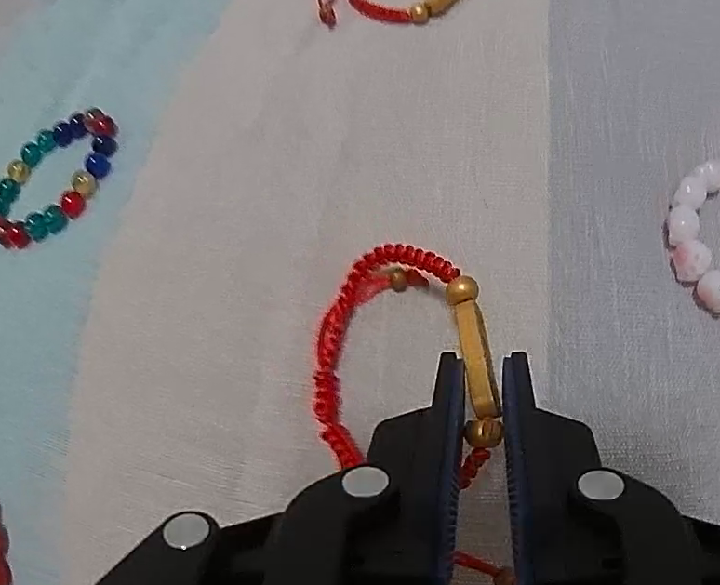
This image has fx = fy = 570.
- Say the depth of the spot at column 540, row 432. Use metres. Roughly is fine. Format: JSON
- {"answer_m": 0.09}
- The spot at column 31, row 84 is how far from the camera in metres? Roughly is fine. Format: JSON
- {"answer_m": 0.25}
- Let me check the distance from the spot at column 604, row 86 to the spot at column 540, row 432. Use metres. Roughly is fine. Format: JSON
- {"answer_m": 0.15}
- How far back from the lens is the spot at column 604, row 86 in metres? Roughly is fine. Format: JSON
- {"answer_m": 0.19}
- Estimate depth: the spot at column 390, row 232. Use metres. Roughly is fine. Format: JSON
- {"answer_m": 0.17}
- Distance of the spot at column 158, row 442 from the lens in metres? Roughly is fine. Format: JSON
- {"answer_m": 0.16}
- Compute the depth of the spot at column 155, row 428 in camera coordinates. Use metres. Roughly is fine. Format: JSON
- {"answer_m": 0.16}
